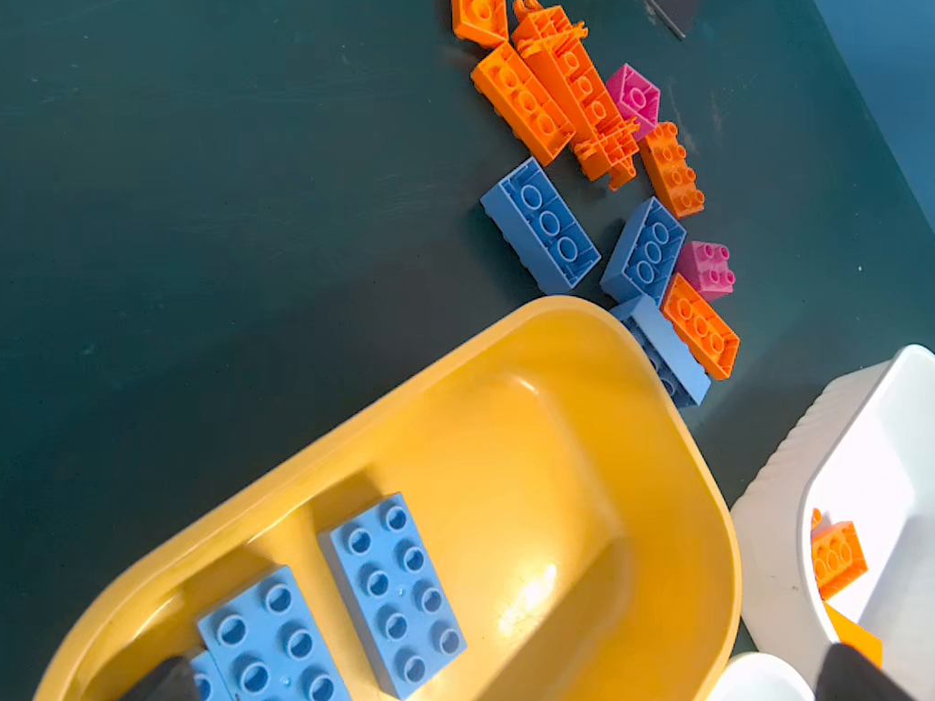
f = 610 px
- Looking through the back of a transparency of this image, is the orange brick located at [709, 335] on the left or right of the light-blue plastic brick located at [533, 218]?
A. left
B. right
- A. left
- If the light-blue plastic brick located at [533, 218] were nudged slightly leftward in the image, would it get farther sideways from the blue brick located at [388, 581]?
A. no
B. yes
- A. no
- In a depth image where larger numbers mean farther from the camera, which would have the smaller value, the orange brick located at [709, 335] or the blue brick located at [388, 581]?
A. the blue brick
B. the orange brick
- A. the blue brick
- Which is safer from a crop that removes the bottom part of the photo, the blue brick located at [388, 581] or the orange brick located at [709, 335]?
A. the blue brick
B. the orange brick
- B. the orange brick
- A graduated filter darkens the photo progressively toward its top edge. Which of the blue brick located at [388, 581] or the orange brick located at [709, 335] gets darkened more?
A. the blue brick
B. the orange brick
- B. the orange brick
